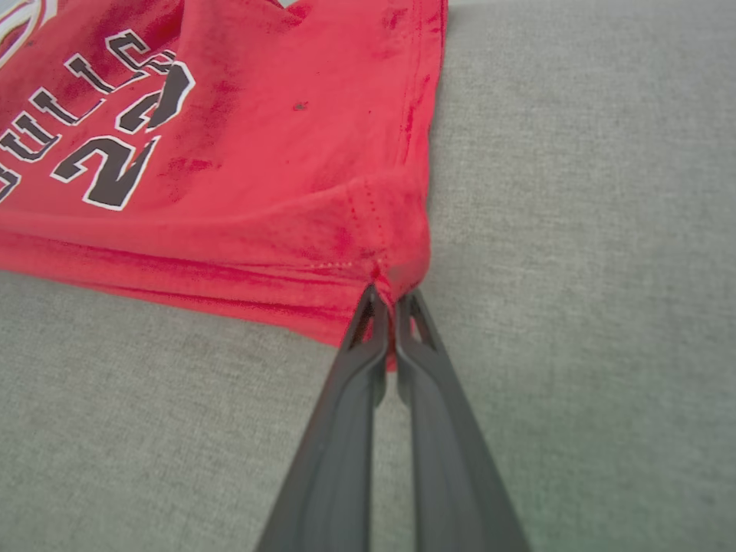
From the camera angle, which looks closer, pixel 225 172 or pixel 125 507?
pixel 125 507

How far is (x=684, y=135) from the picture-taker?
15.0cm

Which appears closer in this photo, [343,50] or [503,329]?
[503,329]

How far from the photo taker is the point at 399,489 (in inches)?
4.62

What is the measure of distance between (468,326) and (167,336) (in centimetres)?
12.3

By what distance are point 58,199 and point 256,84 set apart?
12.3cm

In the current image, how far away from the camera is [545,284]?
0.133 meters

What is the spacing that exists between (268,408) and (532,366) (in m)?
0.094

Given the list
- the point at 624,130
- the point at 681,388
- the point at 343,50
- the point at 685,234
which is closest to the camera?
the point at 681,388

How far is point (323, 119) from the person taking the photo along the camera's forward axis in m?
0.192

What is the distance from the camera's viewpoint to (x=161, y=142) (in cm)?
19.6

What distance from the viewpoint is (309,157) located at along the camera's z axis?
17.9 cm

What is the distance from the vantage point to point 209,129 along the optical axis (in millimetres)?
203

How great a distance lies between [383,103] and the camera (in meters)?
0.187

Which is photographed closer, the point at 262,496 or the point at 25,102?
the point at 262,496

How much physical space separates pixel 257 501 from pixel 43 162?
0.234m

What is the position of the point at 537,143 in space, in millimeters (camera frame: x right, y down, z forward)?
(76, -59, 163)

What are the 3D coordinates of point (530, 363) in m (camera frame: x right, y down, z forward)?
(0.055, 0.029, 0.123)

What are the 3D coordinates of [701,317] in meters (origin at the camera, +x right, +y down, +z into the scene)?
(0.111, 0.014, 0.117)

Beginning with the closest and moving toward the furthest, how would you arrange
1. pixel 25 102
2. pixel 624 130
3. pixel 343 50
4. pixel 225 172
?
pixel 624 130 < pixel 225 172 < pixel 343 50 < pixel 25 102

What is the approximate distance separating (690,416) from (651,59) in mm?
175

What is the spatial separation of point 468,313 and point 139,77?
26.6 cm

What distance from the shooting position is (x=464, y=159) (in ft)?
0.550
